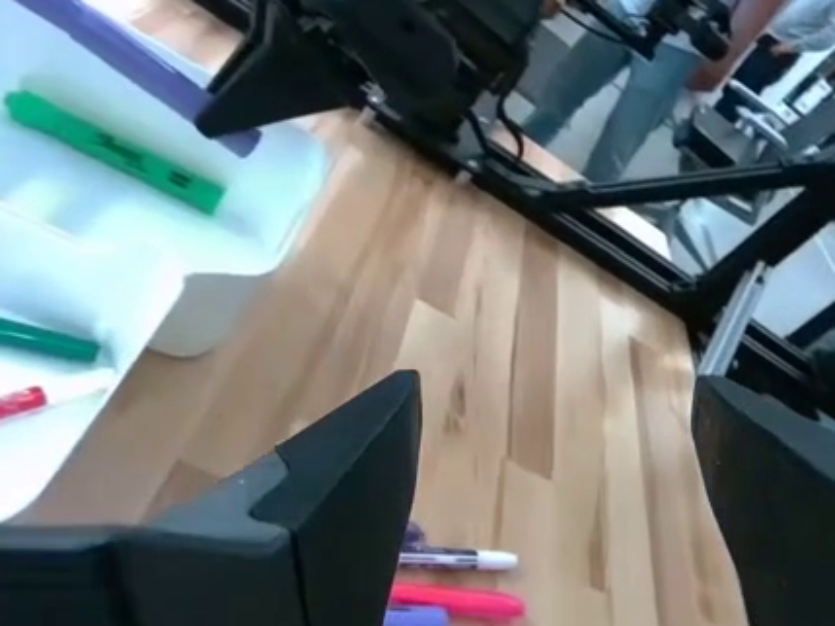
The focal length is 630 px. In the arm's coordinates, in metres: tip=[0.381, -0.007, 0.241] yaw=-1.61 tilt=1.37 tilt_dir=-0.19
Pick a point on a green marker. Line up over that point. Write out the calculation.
Green marker: pixel (2, 333)
Spot straight below the gripper: below the image
Error right in the image ~ -0.140 m
Error up in the image ~ 0.137 m
Image right, in the arm's axes = (cos(yaw), sin(yaw)) = (cos(-1.61), sin(-1.61)) = (-0.039, -0.999)
Image up, in the arm's axes = (-sin(yaw), cos(yaw)) = (0.999, -0.039)
Move = error right * image right + error up * image up = -0.140 * (-0.039, -0.999) + 0.137 * (0.999, -0.039) = (0.142, 0.135) m
New position = tip + move = (0.381, -0.007) + (0.142, 0.135) = (0.523, 0.128) m
Length of the move = sqrt(0.142**2 + 0.135**2) = 0.196 m
Already lined up (within 0.02 m)? 0.196 >= 0.02, so no
